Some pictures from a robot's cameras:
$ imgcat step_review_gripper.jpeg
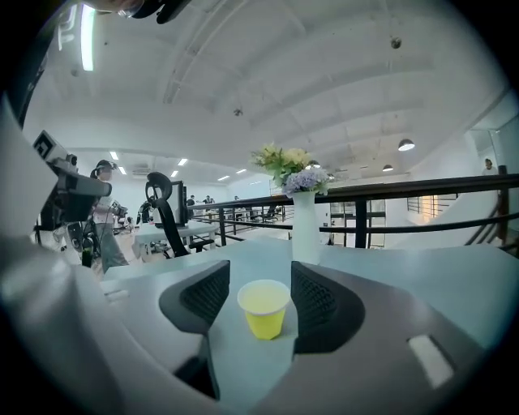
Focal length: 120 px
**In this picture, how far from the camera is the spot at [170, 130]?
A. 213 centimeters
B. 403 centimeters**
A.

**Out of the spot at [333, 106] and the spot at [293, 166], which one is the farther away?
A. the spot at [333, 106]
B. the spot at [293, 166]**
A.

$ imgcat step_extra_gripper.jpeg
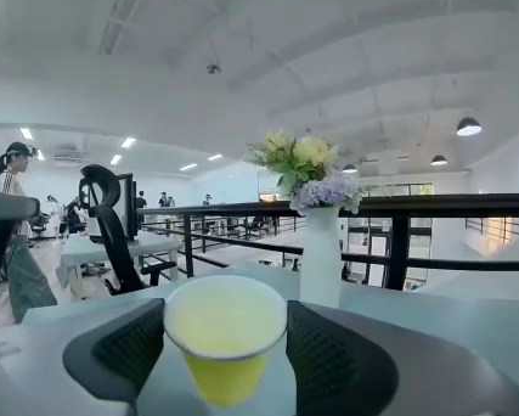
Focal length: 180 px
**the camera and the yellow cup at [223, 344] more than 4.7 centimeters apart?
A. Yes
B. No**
A.

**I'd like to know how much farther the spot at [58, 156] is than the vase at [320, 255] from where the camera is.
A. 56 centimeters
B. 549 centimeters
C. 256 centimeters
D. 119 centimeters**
C.

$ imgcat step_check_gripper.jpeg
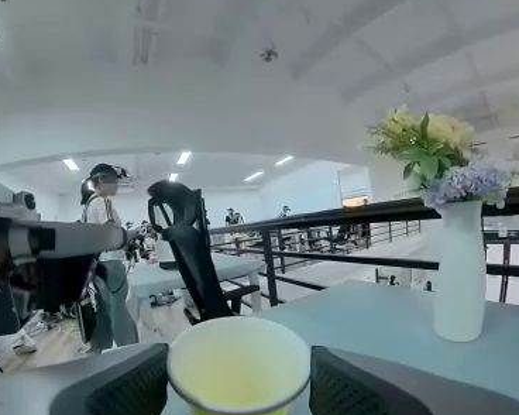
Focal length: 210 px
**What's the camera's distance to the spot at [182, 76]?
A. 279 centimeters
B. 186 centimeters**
A.

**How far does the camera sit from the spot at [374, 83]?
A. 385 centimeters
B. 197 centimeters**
A.

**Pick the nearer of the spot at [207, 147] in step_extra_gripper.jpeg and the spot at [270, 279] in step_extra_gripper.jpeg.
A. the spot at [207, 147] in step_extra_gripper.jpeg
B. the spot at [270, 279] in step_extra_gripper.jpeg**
B.

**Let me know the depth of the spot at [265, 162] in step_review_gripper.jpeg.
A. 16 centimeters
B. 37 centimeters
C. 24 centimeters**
B.

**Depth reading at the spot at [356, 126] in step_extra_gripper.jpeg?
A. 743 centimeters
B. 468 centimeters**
B.

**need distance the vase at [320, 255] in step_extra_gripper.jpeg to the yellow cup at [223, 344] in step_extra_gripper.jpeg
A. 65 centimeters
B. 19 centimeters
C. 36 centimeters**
C.

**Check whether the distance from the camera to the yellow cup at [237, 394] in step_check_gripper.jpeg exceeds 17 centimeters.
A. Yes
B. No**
B.

